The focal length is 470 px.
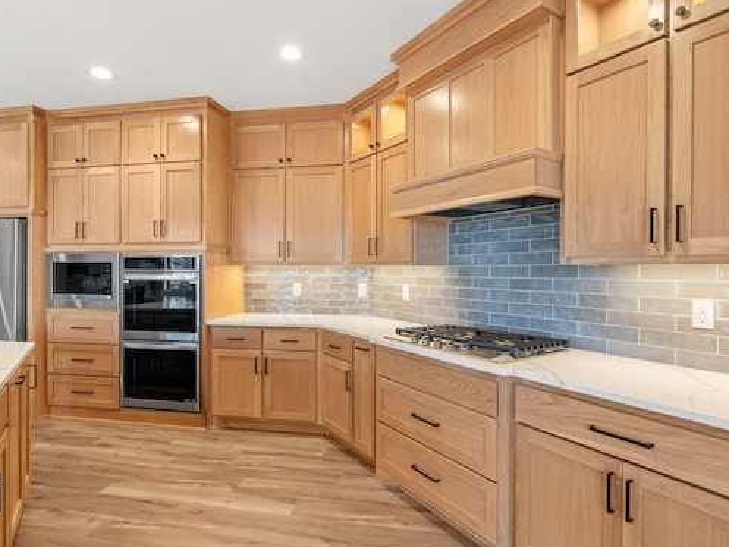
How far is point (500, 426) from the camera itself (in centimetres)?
193

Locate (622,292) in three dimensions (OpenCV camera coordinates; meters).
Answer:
(1.19, 0.09, 2.12)

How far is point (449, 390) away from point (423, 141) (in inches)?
57.5

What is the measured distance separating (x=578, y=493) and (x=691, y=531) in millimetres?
368

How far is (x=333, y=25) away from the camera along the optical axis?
257 cm

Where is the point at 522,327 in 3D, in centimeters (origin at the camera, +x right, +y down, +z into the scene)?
(90, 31, 263)

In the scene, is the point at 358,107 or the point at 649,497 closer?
the point at 649,497

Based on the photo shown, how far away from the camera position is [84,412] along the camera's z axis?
13.0ft

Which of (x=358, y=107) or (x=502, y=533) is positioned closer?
(x=502, y=533)

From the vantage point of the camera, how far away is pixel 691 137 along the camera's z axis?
5.18 ft

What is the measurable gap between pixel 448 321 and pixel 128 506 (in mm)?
2154

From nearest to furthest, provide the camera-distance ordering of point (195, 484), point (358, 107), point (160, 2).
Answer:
point (160, 2) < point (195, 484) < point (358, 107)

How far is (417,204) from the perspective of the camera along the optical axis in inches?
106

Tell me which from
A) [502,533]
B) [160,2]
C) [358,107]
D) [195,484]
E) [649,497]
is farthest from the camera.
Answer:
[358,107]

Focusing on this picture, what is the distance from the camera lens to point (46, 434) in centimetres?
364

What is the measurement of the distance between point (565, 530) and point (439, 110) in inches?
83.7

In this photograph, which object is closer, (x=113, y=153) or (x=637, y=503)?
(x=637, y=503)

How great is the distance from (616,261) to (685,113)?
22.6 inches

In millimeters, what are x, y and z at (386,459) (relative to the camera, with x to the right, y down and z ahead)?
(130, 1070, 2690)

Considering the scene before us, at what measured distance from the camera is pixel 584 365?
6.28 feet

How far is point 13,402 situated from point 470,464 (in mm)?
1994

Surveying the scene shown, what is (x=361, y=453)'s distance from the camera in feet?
10.0

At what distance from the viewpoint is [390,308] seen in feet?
12.4
